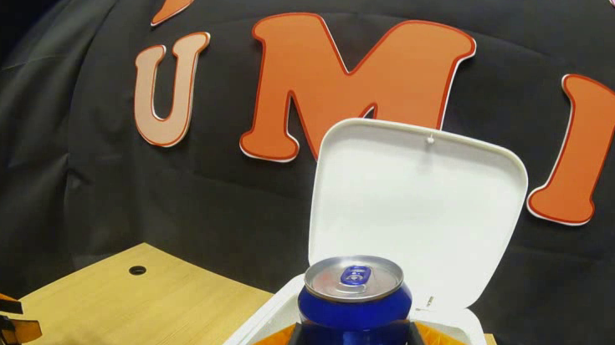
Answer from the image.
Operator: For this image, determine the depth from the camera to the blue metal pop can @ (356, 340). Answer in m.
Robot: 0.095
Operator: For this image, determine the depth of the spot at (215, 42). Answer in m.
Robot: 0.433
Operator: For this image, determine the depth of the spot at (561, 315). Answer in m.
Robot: 0.285
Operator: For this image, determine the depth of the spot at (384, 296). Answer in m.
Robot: 0.105
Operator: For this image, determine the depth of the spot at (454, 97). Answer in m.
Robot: 0.316
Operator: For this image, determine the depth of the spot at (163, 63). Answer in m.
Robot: 0.501
